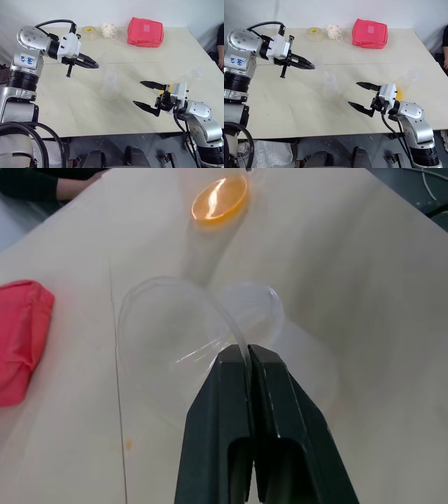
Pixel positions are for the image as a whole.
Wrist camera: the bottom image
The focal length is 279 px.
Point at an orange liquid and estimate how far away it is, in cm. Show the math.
Position in the image: (219, 200)
Edges: (195, 219), (247, 182)
Span in pixels = sqrt((247 - 195)**2 + (219 - 182)**2) = 64 px
Actual span ~ 9.8 cm
Distance = focal length * actual span / span in pixels = 279 * 9.8 / 64 = 42.7 cm
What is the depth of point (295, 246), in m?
0.342
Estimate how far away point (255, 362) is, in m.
0.080
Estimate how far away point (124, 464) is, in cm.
30.9
